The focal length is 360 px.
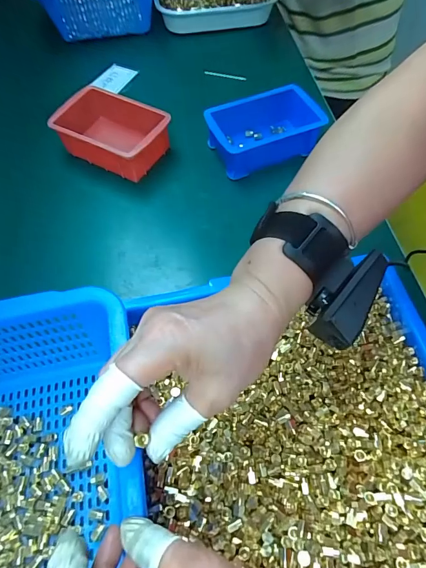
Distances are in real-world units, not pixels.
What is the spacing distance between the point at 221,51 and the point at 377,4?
334mm

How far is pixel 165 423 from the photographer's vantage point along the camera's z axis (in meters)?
0.206

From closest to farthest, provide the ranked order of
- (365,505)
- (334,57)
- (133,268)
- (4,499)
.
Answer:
(365,505) < (4,499) < (133,268) < (334,57)

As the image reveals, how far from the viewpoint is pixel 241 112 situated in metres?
0.515

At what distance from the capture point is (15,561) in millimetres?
287

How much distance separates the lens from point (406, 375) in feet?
1.070

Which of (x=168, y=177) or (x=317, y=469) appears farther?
(x=168, y=177)

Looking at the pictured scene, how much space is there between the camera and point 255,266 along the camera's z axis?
0.227 meters

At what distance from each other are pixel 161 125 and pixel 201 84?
39.6 cm

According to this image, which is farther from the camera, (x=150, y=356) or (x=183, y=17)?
(x=183, y=17)

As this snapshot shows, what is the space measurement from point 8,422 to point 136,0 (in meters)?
0.682

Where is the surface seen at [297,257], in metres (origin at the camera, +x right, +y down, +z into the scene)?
(0.051, -0.016, 0.219)

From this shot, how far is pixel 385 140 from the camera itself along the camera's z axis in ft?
0.735

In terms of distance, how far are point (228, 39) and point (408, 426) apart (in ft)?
2.463

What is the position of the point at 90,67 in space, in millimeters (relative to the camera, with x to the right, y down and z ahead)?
(-244, -433, 723)

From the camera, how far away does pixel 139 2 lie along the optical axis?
62.9 centimetres

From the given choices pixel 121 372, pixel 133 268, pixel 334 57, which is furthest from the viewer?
pixel 334 57

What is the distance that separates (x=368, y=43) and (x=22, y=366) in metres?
0.936

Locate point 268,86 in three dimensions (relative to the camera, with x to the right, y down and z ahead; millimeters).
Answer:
(126, -450, 824)

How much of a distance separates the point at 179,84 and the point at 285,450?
78.2cm

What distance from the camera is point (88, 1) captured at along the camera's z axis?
2.014 feet

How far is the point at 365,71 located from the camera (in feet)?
2.775

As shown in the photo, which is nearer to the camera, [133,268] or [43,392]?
[43,392]
